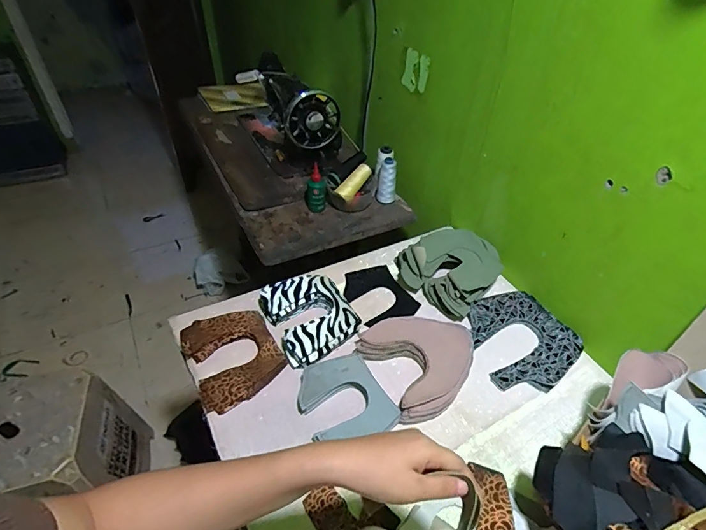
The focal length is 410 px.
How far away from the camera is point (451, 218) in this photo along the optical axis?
3.063 feet

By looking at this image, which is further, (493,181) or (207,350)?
(493,181)

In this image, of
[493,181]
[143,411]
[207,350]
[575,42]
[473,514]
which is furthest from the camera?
[143,411]

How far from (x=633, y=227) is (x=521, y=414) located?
0.326 meters

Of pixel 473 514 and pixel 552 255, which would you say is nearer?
pixel 473 514

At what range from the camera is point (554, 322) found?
723mm

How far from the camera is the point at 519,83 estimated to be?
0.665 metres

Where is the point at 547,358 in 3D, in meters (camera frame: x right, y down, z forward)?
(0.331, 0.160, 0.673)

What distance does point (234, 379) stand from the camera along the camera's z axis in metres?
0.650

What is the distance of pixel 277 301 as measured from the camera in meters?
0.727

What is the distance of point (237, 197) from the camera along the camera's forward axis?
977 millimetres

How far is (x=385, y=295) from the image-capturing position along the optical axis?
2.597ft

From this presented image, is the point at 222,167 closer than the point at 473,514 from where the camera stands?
No

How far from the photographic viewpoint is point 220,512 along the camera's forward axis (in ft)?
1.088

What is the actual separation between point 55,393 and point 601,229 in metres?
1.165

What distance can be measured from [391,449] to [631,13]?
0.580 m

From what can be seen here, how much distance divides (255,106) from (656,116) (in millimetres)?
1108

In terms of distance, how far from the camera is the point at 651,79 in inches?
19.14

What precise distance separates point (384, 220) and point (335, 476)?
70.1cm

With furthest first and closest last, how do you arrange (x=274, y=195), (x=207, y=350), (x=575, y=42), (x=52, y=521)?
(x=274, y=195), (x=207, y=350), (x=575, y=42), (x=52, y=521)

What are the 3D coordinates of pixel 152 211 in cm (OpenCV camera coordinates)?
(-96.7, -25.9, 211.0)

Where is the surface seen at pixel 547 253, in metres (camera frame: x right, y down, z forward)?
(0.354, -0.021, 0.721)

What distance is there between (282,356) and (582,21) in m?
0.661
